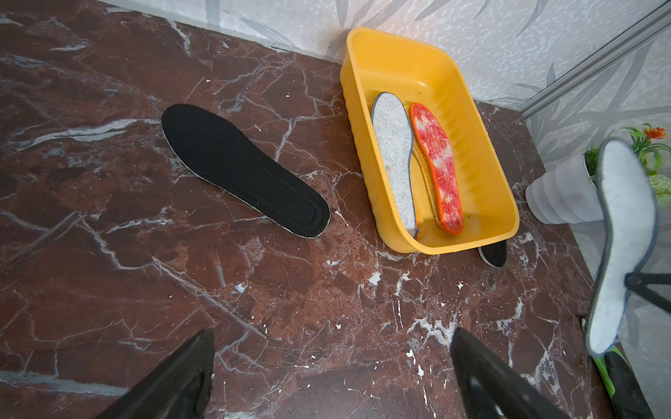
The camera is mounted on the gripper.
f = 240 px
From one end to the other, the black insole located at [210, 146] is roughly 0.237 meters.
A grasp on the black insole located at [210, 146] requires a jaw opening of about 0.068 meters.
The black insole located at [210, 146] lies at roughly 0.292 meters from the camera.
